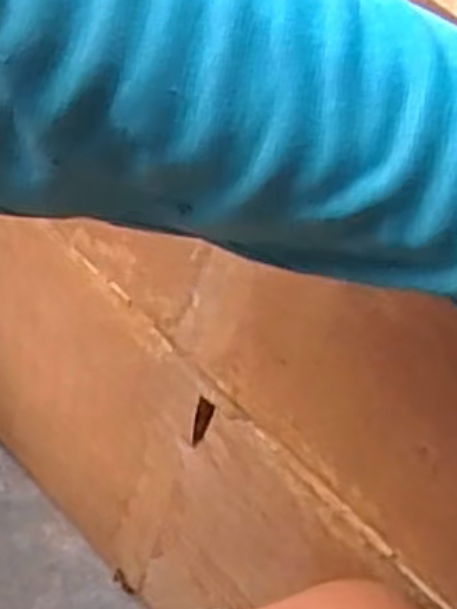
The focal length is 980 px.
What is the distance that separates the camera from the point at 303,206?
0.248 m

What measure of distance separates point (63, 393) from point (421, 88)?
443mm

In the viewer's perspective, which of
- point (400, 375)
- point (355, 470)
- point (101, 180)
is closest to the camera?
point (101, 180)

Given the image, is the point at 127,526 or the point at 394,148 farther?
the point at 127,526

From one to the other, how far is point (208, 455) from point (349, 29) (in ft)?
1.125

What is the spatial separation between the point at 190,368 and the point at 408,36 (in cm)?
30.3

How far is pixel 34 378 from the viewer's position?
2.148ft

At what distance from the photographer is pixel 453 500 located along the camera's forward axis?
426mm

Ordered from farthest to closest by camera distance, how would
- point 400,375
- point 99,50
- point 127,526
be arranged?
point 127,526 → point 400,375 → point 99,50

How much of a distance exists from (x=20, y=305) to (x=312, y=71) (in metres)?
0.422

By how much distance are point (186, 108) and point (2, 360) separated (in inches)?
18.98

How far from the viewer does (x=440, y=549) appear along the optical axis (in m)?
0.446

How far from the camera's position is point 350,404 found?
0.447 m

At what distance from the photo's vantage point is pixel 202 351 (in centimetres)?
50.4

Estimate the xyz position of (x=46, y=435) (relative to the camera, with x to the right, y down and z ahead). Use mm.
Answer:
(-126, 90, 687)

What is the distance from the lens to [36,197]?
282 millimetres

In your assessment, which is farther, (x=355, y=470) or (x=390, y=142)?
(x=355, y=470)

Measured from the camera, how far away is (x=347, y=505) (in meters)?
0.476

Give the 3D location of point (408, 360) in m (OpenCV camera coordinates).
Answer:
(0.074, 0.022, 0.408)

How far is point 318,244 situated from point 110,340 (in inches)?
11.91

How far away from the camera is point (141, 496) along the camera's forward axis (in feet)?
2.018

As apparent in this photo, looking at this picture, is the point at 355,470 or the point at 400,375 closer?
the point at 400,375

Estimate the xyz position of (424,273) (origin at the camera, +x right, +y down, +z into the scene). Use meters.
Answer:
(0.052, -0.009, 0.264)
